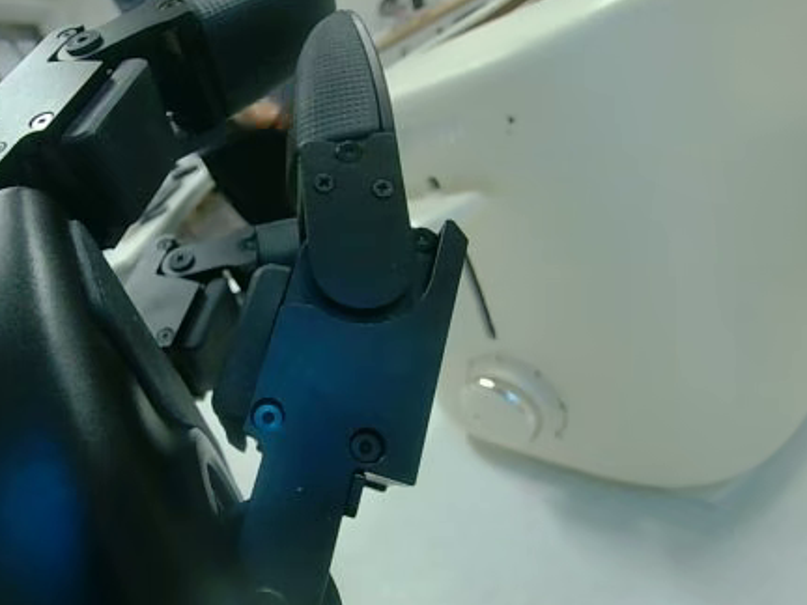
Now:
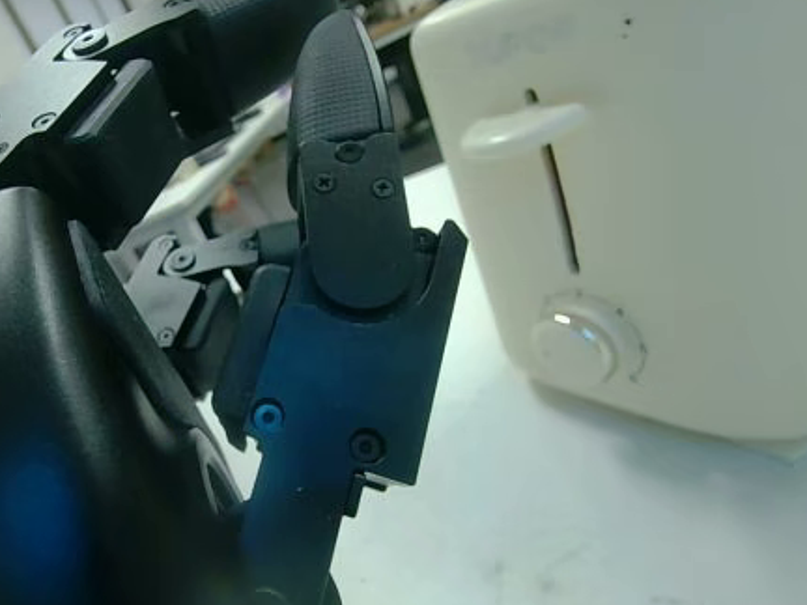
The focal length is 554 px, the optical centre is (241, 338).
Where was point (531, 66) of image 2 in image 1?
[432, 157]
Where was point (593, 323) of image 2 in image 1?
[515, 386]
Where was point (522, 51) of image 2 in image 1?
[422, 144]
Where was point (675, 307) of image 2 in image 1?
[587, 369]
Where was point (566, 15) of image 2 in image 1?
[457, 114]
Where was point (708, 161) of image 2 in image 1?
[598, 240]
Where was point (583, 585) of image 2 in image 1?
out of view
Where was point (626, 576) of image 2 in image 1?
out of view
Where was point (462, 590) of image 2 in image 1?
out of view
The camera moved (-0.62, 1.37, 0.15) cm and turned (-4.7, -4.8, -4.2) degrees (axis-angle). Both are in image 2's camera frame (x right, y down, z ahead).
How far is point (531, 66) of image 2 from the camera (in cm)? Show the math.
Match in image 1: (432, 157)
Lens distortion: small
Without the rotation = (432, 157) rotated by (4.7, 4.8, 4.2) degrees = (508, 115)
Disparity in y = 115 - 66 = 49 px
Pixels from centre = 115 - 338 = -223 px
Depth = (focal length × move down - pixels from centre × move ahead) / disparity = (554 × 1.37 - (-223) × 0.15) / 49 = (758.98 - (-33.45)) / 49 = 792.43 / 49 = 16.2 cm
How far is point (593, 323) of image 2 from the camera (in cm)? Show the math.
Match in image 1: (515, 386)
Lens distortion: small
Without the rotation = (515, 386) rotated by (4.7, 4.8, 4.2) degrees = (571, 364)
Disparity in y = 364 - 323 = 41 px
Pixels from centre = 364 - 338 = 26 px
Depth = (focal length × move down - pixels from centre × move ahead) / disparity = (554 × 1.37 - 26 × 0.15) / 41 = (758.98 - 3.9) / 41 = 755.08 / 41 = 18.4 cm
